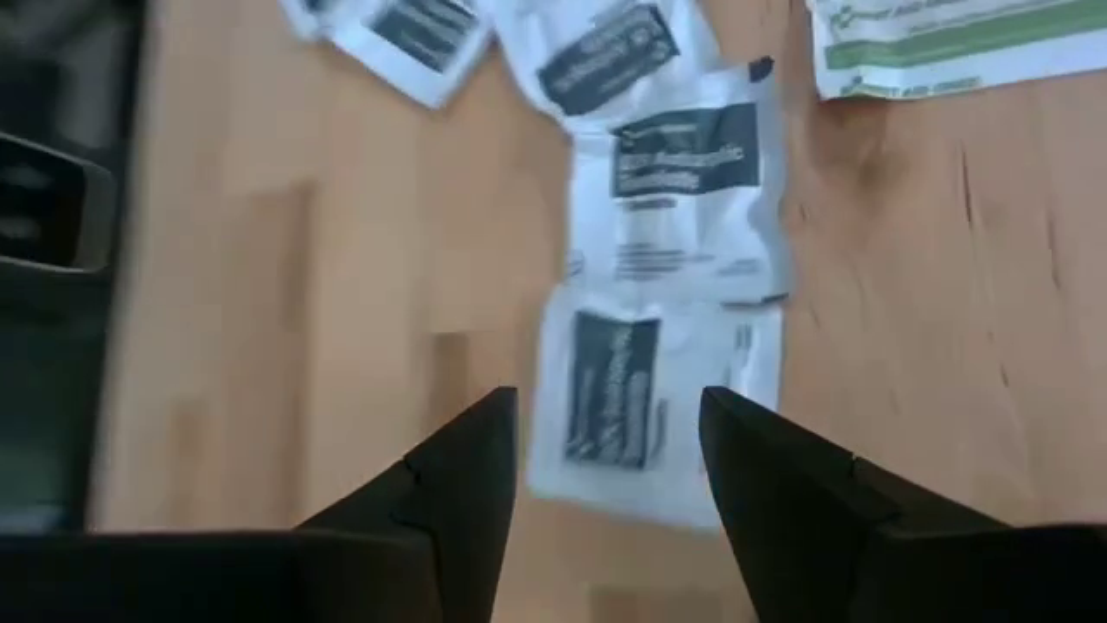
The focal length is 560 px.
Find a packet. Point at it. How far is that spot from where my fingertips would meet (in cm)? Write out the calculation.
Where the fingertips would meet: pixel (618, 406), depth ≈ 10.9 cm
Packet: pixel (632, 353), depth ≈ 13.5 cm
Ahead = object depth - fingertip depth = 13.5 - 10.9 = 2.6 cm
Right of the fingertips ≈ 0.6 cm
Down from the fingertips ≈ -0.8 cm
Straight-line distance = √(ahead² + right² + down²) = √(2.6² + 0.6² + (-0.8)²) = 2.8 cm
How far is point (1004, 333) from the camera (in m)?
0.110
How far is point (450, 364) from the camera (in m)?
0.156
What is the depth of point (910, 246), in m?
0.119
